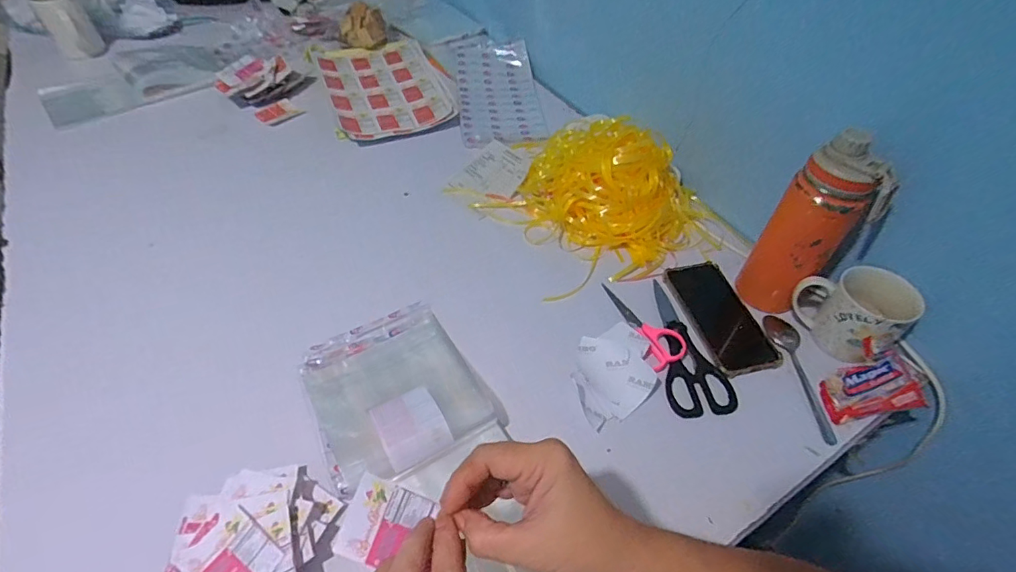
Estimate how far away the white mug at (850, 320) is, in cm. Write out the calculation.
Opposite edges: (791, 305), (926, 305)
Physical span across the view ≈ 15.8 cm
Apparent span = 926 - 791 = 135 px
Focal length ≈ 490 px
Depth = focal length · physical span / apparent span = 490 · 15.8 / 135 = 57.3 cm
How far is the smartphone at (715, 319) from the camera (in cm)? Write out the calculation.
Opposite edges: (681, 267), (756, 371)
Physical span across the view ≈ 16.3 cm
Apparent span = √((756 - 681)² + (371 - 267)²) = 128 px
Depth = focal length · physical span / apparent span = 490 · 16.3 / 128 = 62.4 cm
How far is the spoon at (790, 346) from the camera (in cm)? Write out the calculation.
Opposite edges: (766, 315), (837, 443)
Physical span across the view ≈ 17.1 cm
Apparent span = √((837 - 766)² + (443 - 315)²) = 146 px
Depth = focal length · physical span / apparent span = 490 · 17.1 / 146 = 57.4 cm
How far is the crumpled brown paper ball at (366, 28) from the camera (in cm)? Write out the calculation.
Opposite edges: (339, 28), (386, 28)
Physical span across the view ≈ 10.2 cm
Apparent span = 386 - 339 = 47 px
Depth = focal length · physical span / apparent span = 490 · 10.2 / 47 = 106.3 cm
